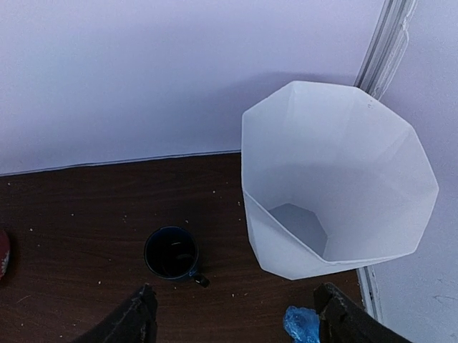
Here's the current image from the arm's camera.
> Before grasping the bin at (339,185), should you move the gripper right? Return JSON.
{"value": true}
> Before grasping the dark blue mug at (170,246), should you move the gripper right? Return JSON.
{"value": false}
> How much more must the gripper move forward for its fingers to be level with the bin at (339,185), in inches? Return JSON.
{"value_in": 11.1}
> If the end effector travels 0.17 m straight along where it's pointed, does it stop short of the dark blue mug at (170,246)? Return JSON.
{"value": true}
